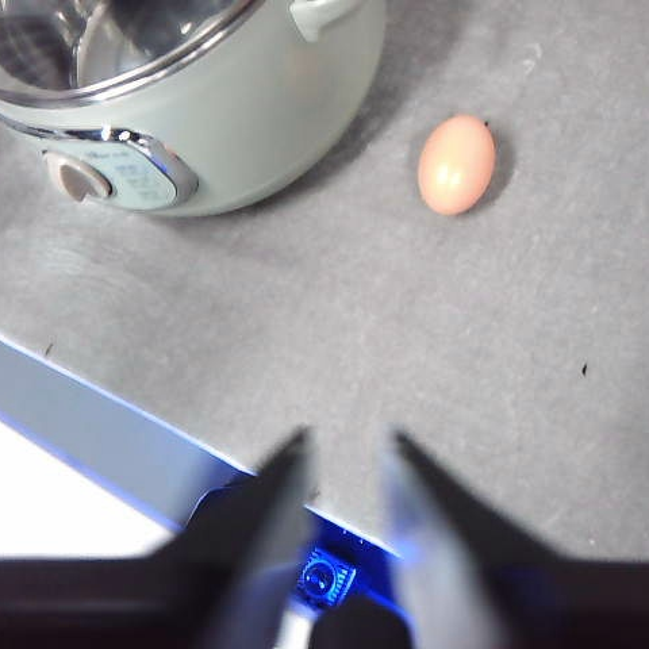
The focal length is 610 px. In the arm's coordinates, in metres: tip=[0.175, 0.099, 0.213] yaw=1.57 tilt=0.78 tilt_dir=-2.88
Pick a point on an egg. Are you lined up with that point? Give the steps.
Egg: pixel (457, 156)
Where the gripper would land if lowered vertically: (442, 512)
Error right in the image: about 0.022 m
Error up in the image: about 0.189 m
Image right, in the arm's axes = (cos(yaw), sin(yaw)) = (cos(1.57), sin(1.57)) = (0.001, 1.000)
Image up, in the arm's axes = (-sin(yaw), cos(yaw)) = (-1.000, 0.001)
Move = error right * image right + error up * image up = 0.022 * (0.001, 1.000) + 0.189 * (-1.000, 0.001) = (-0.189, 0.022) m
Target = tip + move = (0.175, 0.099) + (-0.189, 0.022) = (-0.014, 0.121) m
Length of the move = sqrt((-0.189)^2 + 0.022^2) = 0.190 m
Lined up (within 0.02 m)? 0.190 >= 0.02, so no
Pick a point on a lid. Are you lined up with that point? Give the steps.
Lid: pixel (34, 53)
Where the gripper would land if lowered vertically: (442, 512)
Error right in the image: about -0.237 m
Error up in the image: about 0.278 m
Image right, in the arm's axes = (cos(yaw), sin(yaw)) = (cos(1.57), sin(1.57)) = (0.001, 1.000)
Image up, in the arm's axes = (-sin(yaw), cos(yaw)) = (-1.000, 0.001)
Move = error right * image right + error up * image up = -0.237 * (0.001, 1.000) + 0.278 * (-1.000, 0.001) = (-0.278, -0.237) m
Target = tip + move = (0.175, 0.099) + (-0.278, -0.237) = (-0.103, -0.138) m
Length of the move = sqrt((-0.278)^2 + (-0.237)^2) = 0.365 m
Lined up (within 0.02 m)? 0.365 >= 0.02, so no
